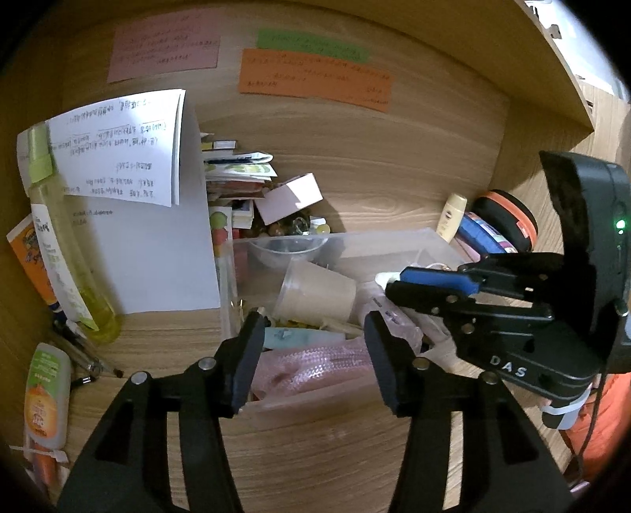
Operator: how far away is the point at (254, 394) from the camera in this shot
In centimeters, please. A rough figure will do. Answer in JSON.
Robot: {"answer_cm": 12}
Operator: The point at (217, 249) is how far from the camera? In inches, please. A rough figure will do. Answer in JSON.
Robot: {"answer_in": 9}
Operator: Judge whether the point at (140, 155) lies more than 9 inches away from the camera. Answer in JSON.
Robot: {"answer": false}
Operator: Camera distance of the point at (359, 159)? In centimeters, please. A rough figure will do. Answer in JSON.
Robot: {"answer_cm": 33}
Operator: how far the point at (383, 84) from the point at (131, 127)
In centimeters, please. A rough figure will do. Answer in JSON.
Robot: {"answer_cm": 31}
